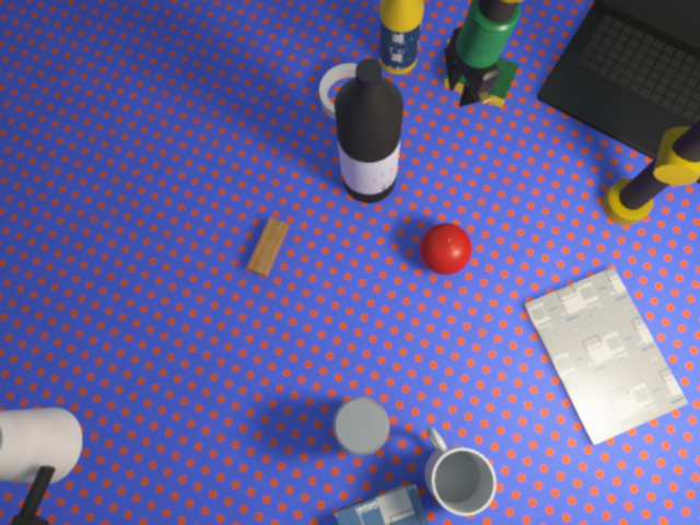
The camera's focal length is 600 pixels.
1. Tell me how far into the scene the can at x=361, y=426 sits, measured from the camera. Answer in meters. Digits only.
0.77
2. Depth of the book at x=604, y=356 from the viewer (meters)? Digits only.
0.88
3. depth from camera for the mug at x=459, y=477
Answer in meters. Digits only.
0.85
